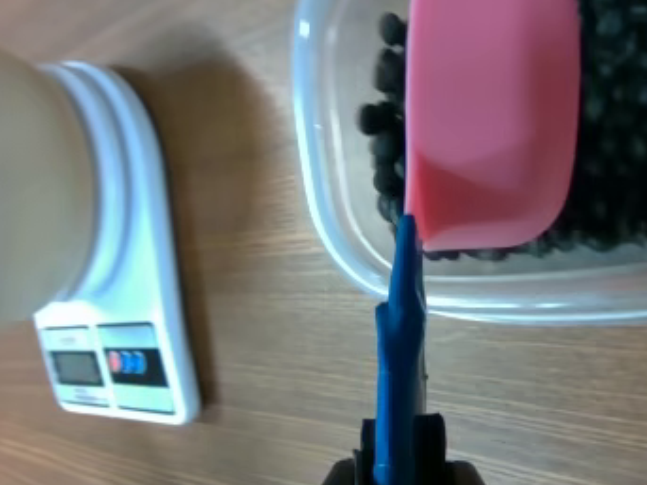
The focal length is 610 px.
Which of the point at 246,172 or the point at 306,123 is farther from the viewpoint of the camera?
the point at 246,172

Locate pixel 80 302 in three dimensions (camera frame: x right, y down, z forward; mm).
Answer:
(-150, 38, 406)

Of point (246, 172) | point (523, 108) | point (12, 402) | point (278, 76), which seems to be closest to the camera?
point (523, 108)

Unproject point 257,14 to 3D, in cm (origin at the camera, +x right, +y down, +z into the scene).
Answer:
(-3.1, -11.2, 31.3)

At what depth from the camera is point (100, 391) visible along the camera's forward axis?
413mm

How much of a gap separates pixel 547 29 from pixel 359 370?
0.19 meters

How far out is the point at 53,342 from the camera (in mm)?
443

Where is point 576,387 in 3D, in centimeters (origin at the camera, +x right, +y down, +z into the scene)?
(9.2, 5.3, 21.1)

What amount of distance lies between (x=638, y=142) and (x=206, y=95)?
23.9 centimetres

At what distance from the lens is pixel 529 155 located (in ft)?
0.41

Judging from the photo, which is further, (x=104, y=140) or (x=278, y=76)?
(x=104, y=140)

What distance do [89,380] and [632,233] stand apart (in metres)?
0.36

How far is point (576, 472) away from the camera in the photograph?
0.21m

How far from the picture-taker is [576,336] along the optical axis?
21.0 centimetres

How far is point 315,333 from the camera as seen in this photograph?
0.30m

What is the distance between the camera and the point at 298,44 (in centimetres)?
19.2

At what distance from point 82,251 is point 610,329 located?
27.1 cm

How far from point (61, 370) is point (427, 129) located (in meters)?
0.39

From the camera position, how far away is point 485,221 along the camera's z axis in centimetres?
13.2

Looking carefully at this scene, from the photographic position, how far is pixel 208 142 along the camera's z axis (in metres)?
0.35

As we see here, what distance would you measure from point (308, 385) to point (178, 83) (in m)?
0.18

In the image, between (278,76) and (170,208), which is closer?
(278,76)

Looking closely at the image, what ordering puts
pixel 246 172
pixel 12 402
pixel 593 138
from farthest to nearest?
pixel 12 402 > pixel 246 172 > pixel 593 138
